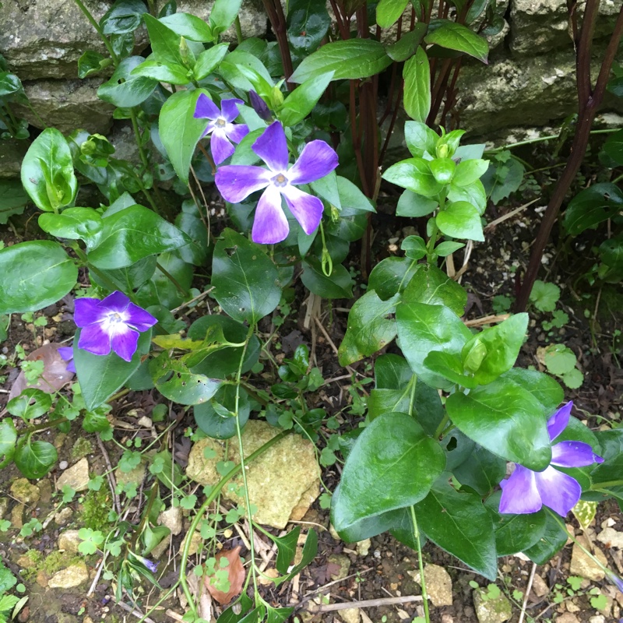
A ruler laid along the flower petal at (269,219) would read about 22 mm.
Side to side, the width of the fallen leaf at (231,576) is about 18 mm.
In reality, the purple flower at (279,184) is 43 mm wide.
